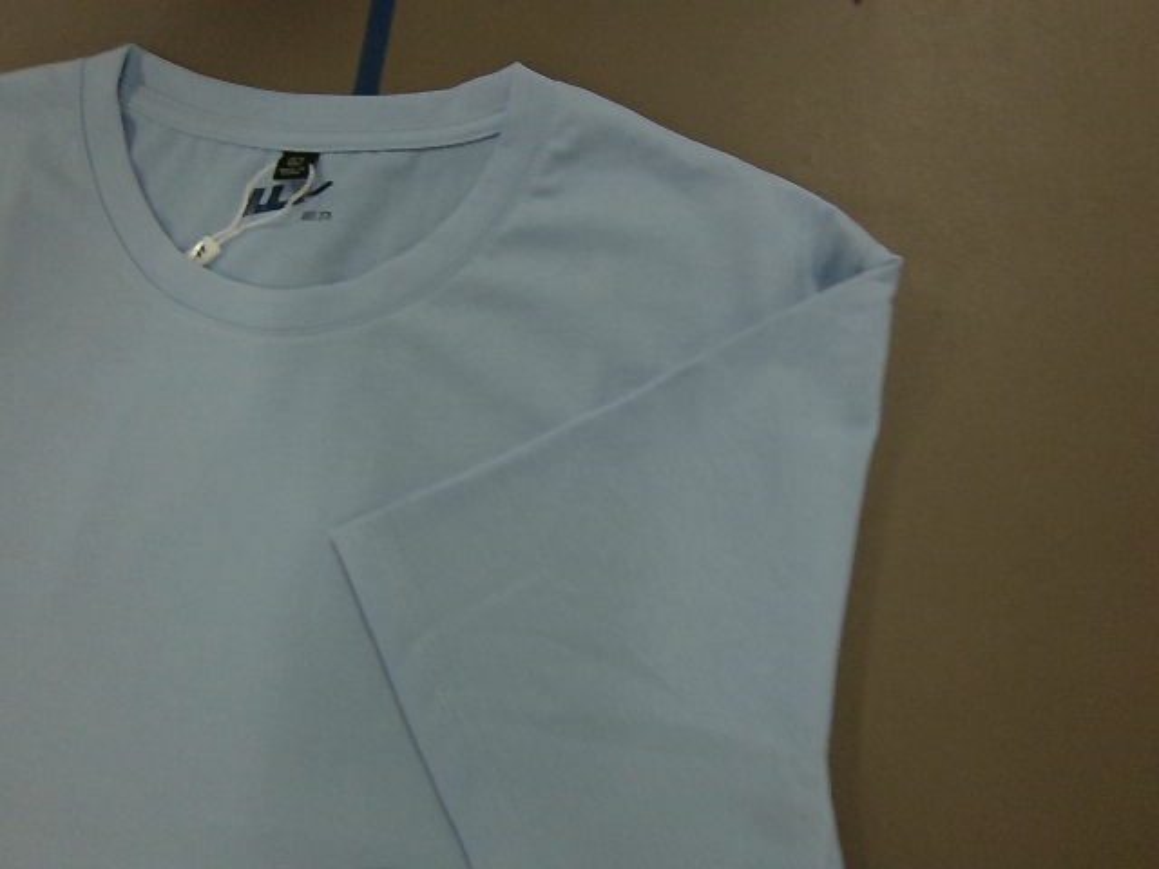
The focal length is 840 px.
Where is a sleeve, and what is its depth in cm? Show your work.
Position in the image: (605, 611)
Opposite edges: (335, 551), (852, 551)
Span in the image = 852 − 335 = 517 px
Actual span ≈ 18.4 cm
Depth = focal length × actual span ÷ span in the image = 840 × 18.4 ÷ 517 = 29.9 cm
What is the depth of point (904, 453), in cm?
29.5
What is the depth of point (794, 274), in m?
0.306
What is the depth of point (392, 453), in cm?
31.1
